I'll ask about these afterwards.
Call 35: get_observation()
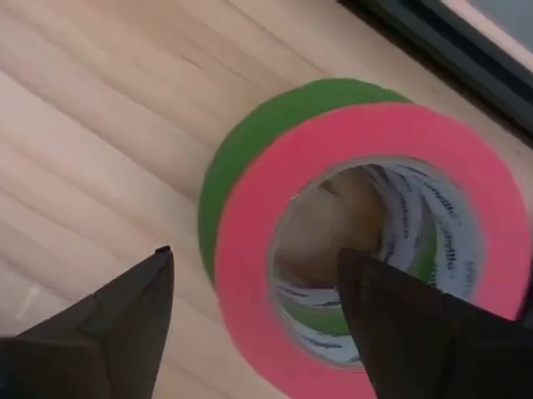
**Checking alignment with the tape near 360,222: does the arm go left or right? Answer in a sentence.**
Pretty sure it's right.

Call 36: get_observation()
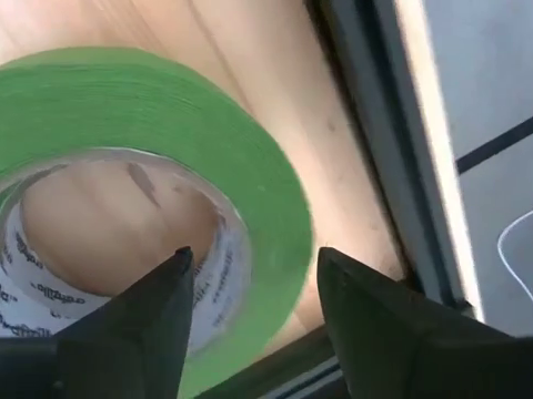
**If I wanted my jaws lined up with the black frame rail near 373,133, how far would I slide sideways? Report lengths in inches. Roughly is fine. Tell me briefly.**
2 inches to the right, roughly.

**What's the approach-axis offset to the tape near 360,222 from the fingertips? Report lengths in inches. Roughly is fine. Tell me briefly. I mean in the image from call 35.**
Around 4 inches to go.

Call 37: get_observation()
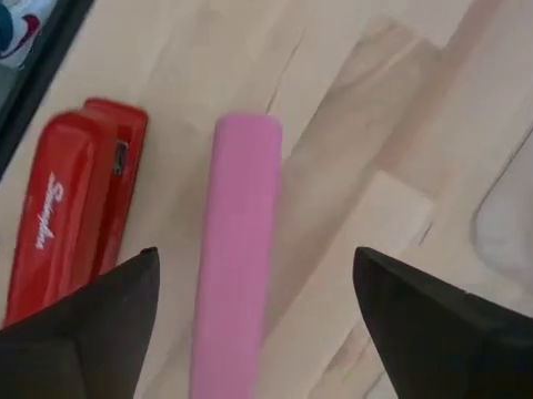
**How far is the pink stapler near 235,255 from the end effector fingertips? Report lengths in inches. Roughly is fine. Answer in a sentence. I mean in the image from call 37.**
That's about 2 inches.

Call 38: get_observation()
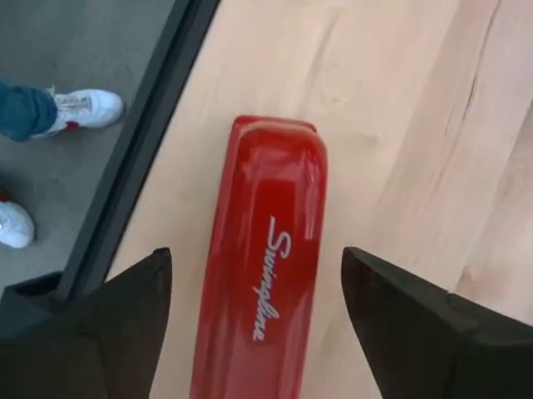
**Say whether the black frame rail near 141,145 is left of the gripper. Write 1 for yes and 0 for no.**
1

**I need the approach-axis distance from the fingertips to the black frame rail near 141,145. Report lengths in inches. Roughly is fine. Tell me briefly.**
3 inches from the fingertips.

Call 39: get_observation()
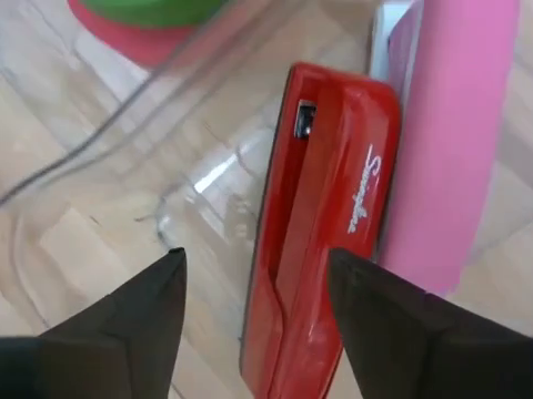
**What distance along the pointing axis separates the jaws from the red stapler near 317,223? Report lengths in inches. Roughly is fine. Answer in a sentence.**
It's 2 inches.

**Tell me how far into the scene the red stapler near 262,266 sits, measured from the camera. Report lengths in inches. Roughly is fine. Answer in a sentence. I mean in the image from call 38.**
I'd estimate 4 inches.

